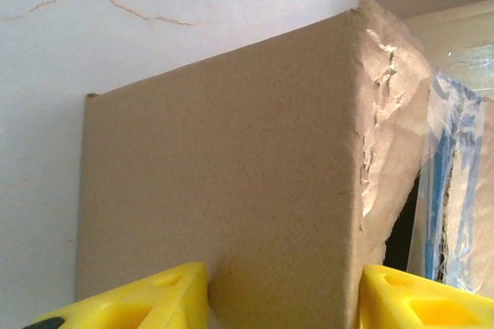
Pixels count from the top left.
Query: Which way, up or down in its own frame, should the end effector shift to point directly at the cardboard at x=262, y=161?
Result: Up.
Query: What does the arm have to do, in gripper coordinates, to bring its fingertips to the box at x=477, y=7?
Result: Right 6.3 inches, up 2.4 inches and forward 9.0 inches.
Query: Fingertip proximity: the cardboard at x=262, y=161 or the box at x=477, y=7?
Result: The cardboard.
